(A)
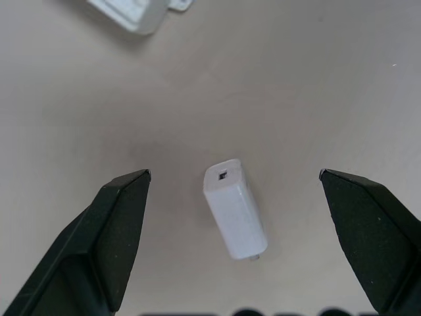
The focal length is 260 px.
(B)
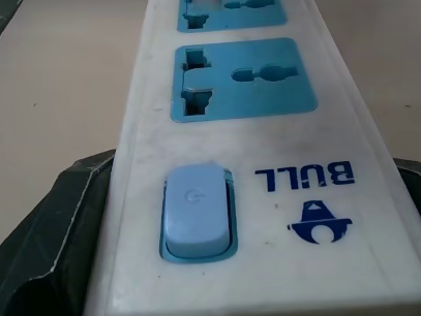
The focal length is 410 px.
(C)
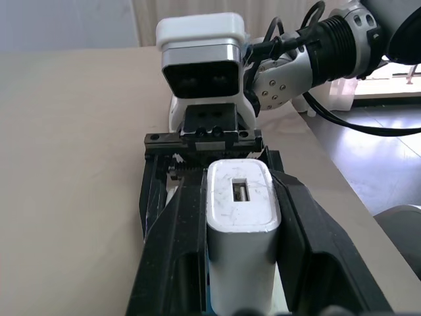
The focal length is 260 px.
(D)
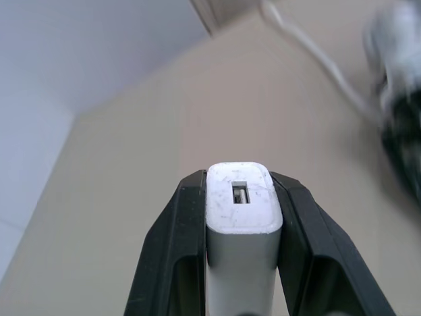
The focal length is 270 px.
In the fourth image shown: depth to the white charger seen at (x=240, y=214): 0.073 m
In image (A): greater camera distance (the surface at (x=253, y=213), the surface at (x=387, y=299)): the surface at (x=253, y=213)
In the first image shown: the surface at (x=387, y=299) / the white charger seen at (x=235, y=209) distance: 0.076 m
